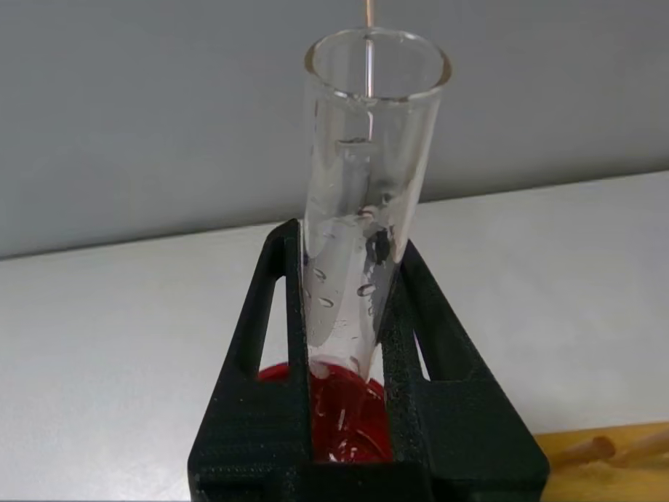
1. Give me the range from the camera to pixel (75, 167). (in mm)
about 271 millimetres
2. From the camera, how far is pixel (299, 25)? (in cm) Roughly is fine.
about 22 centimetres
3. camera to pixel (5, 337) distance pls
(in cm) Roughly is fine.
about 30 centimetres
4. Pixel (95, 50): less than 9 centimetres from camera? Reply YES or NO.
NO
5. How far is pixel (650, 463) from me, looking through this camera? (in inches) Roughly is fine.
about 9 inches
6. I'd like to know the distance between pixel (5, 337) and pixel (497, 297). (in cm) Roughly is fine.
about 32 centimetres
